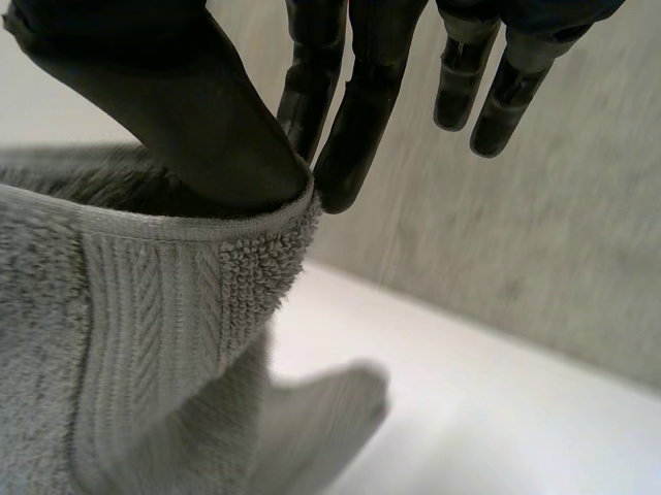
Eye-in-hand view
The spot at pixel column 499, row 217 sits 24in from the camera.
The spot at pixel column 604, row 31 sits 20in from the camera.
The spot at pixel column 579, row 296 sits 22in from the camera.
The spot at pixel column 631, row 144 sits 20in from the camera.
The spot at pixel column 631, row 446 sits 15in from the camera.
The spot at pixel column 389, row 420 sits 13in from the camera.
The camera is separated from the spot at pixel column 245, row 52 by 34in.
